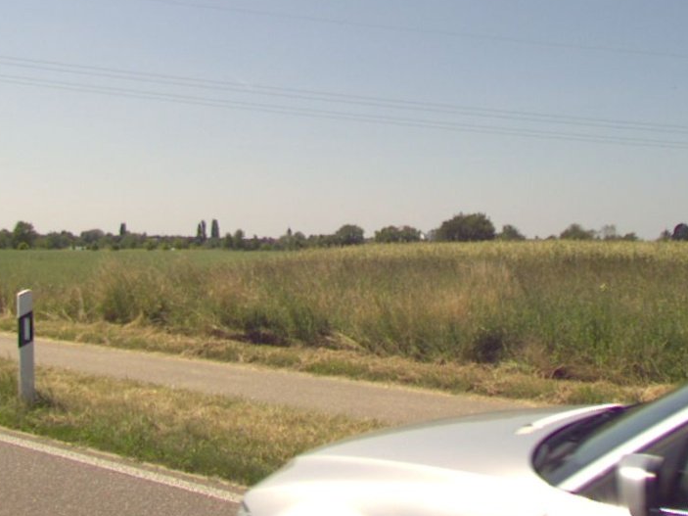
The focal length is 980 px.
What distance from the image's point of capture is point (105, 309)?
18569 mm

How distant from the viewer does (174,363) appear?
13982mm

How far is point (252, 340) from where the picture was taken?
15369 millimetres

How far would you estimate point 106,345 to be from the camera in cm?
1597

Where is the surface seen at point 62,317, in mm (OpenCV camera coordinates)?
(-5722, 1139, 19365)

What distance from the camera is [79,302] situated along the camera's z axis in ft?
62.8

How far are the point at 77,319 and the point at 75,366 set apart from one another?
574 centimetres

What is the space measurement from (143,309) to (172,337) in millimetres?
975

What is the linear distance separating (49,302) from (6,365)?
8.09m

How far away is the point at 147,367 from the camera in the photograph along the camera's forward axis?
1337 centimetres

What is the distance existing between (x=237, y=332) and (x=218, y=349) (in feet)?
3.72

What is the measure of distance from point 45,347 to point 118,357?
2262 mm

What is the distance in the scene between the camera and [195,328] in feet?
54.5

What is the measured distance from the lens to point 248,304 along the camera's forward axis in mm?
15454

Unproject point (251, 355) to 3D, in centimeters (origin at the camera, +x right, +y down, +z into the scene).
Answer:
(-140, 134, 1389)

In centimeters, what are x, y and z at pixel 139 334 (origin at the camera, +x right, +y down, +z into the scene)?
(-360, 127, 1669)

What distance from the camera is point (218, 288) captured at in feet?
61.3
